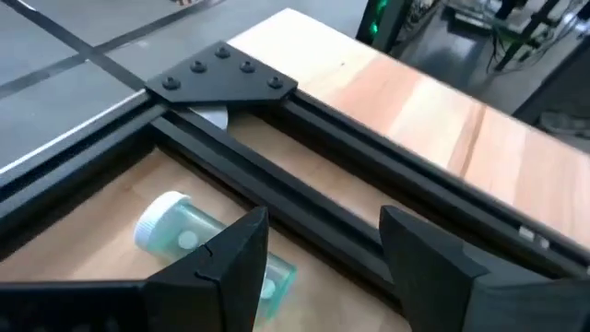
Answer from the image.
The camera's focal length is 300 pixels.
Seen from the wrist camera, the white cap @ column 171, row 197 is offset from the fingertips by 6 cm to the left.
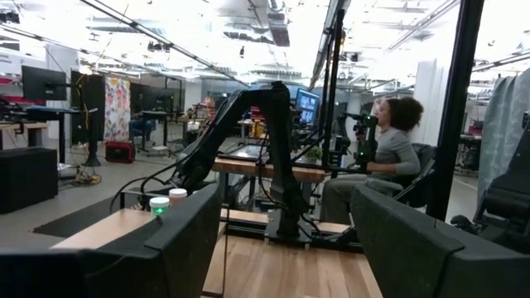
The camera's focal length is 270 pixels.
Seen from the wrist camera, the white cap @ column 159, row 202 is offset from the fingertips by 16 cm to the left.
